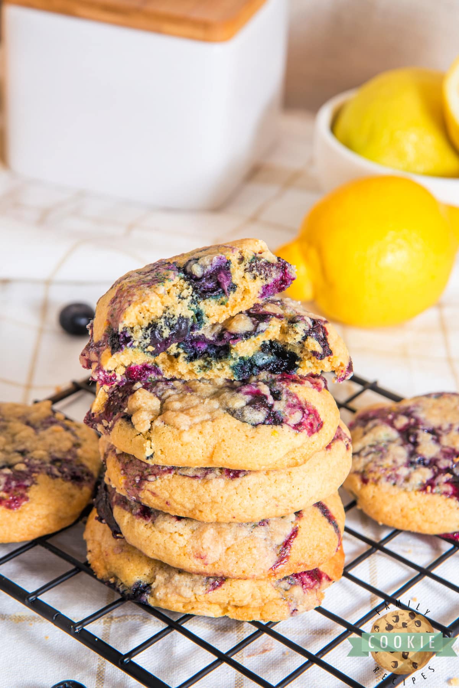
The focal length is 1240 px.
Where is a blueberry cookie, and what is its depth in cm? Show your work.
Position in the image: (240, 348)
Opposite edges: (93, 373), (339, 338)
Size in pixels = √((339 - 93)² + (373 - 338)²) = 248 px
True size ≈ 8.2 cm
Distance = focal length · true size / size in pixels = 1240 · 8.2 / 248 = 41.0 cm
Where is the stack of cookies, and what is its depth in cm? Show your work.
Position in the image: (216, 437)
Opposite edges: (202, 250), (232, 616)
Size in pixels = √((232 - 202)² + (616 - 250)²) = 367 px
True size ≈ 12.1 cm
Distance = focal length · true size / size in pixels = 1240 · 12.1 / 367 = 40.9 cm
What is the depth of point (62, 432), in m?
0.484
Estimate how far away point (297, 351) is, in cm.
41.7
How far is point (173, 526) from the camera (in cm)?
41.6
